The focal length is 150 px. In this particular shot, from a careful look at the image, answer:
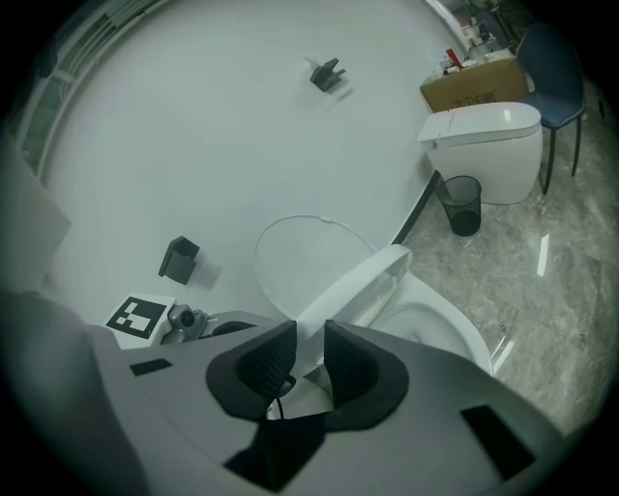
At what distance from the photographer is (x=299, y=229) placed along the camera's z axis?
1.386ft

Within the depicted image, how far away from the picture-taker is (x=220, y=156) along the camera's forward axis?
19.64 inches

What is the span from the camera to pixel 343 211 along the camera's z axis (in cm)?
74.6

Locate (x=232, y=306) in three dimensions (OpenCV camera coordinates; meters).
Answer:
(-0.412, 0.308, 0.704)

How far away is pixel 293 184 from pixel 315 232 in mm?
329

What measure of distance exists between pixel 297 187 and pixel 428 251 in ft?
2.803

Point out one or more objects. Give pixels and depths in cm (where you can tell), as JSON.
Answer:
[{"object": "toilet seat", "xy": [355, 284]}, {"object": "raised lid", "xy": [296, 255], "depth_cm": 43.5}, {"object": "bowl", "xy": [429, 327]}]

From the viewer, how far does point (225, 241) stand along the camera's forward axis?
61.1cm

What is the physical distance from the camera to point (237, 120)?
0.470 meters

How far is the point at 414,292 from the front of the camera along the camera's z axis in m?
0.373

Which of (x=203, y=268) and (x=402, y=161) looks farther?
(x=402, y=161)

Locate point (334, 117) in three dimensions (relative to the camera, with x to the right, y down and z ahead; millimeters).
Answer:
(120, -648, 581)

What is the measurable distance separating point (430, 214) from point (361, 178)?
62.0 cm

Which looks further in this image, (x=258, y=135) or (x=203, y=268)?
(x=203, y=268)

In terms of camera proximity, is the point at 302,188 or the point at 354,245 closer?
the point at 354,245

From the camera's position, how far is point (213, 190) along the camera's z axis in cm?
53.3

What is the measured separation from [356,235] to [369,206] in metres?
0.447

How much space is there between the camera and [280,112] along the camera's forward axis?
0.509m
